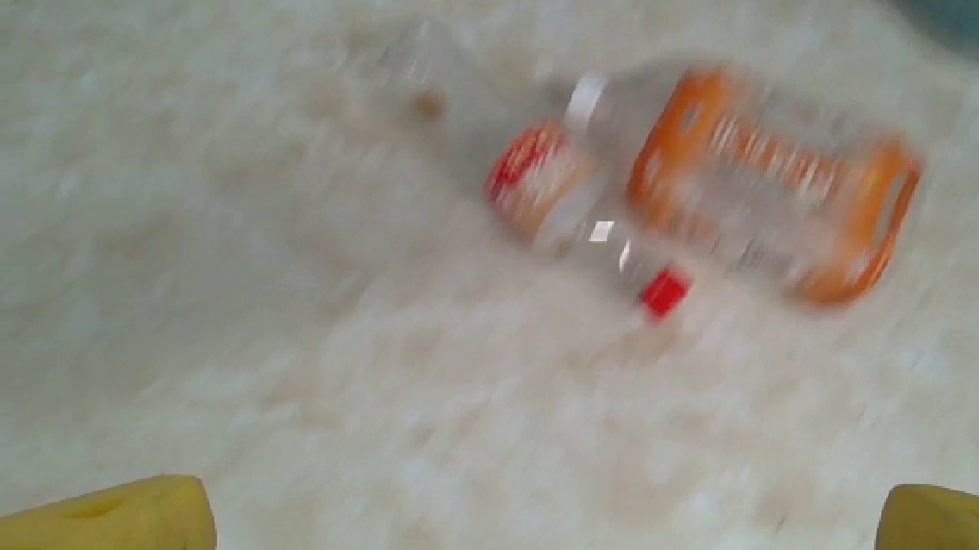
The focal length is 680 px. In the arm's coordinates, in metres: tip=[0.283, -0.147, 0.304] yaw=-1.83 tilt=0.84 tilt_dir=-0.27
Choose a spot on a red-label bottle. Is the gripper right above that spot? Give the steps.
Red-label bottle: pixel (555, 180)
Where the gripper would land: (535, 535)
Offset right in the picture ~ 0.008 m
Offset up in the picture ~ 0.184 m
Picture right, in the arm's axes = (cos(yaw), sin(yaw)) = (cos(-1.83), sin(-1.83)) = (-0.256, -0.967)
Picture up, in the arm's axes = (-sin(yaw), cos(yaw)) = (0.967, -0.256)
Move = offset right * picture right + offset up * picture up = 0.008 * (-0.256, -0.967) + 0.184 * (0.967, -0.256) = (0.176, -0.055) m
Target = tip + move = (0.283, -0.147) + (0.176, -0.055) = (0.459, -0.202) m
Length of the move = sqrt(0.176**2 + (-0.055)**2) = 0.184 m
Lined up (within 0.02 m)? 0.184 >= 0.02, so no
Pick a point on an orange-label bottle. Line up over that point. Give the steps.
Orange-label bottle: pixel (771, 185)
Where the gripper would land: (535, 535)
Offset right in the picture ~ 0.121 m
Offset up in the picture ~ 0.172 m
Picture right, in the arm's axes = (cos(yaw), sin(yaw)) = (cos(-1.83), sin(-1.83)) = (-0.256, -0.967)
Picture up, in the arm's axes = (-sin(yaw), cos(yaw)) = (0.967, -0.256)
Move = offset right * picture right + offset up * picture up = 0.121 * (-0.256, -0.967) + 0.172 * (0.967, -0.256) = (0.135, -0.161) m
Target = tip + move = (0.283, -0.147) + (0.135, -0.161) = (0.418, -0.308) m
Length of the move = sqrt(0.135**2 + (-0.161)**2) = 0.210 m
Lined up already (within 0.02 m)? 0.210 >= 0.02, so no
